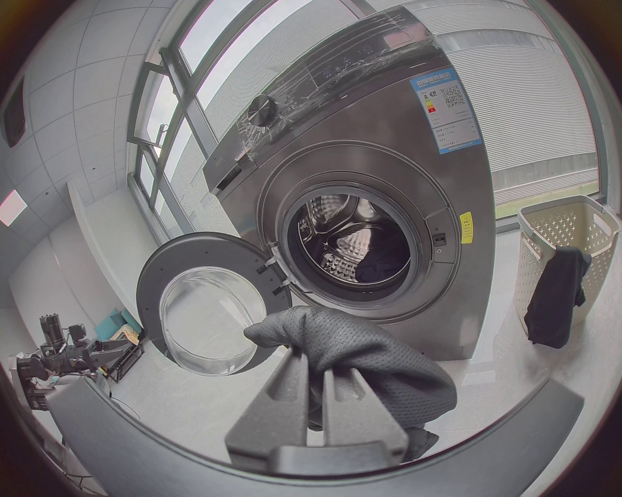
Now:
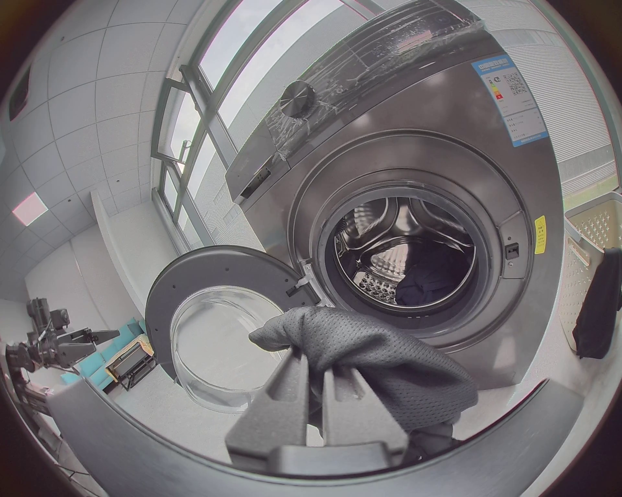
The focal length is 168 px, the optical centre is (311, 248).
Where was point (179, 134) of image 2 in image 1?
[155, 115]
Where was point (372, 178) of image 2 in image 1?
[321, 178]
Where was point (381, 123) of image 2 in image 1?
[327, 135]
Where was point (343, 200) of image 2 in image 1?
[299, 195]
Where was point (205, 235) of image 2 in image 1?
[182, 219]
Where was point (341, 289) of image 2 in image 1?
[303, 267]
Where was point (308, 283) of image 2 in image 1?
[276, 263]
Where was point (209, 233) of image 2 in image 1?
[186, 217]
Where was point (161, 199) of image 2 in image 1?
[137, 184]
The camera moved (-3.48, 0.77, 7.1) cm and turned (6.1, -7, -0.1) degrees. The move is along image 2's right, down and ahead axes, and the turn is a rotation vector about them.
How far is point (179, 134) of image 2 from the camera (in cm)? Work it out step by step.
In image 1: (155, 115)
Lens distortion: too large to triangulate
Depth ≈ 168.0 cm
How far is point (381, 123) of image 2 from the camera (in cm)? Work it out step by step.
In image 1: (327, 135)
Lens distortion: too large to triangulate
Depth ≈ 17.5 cm
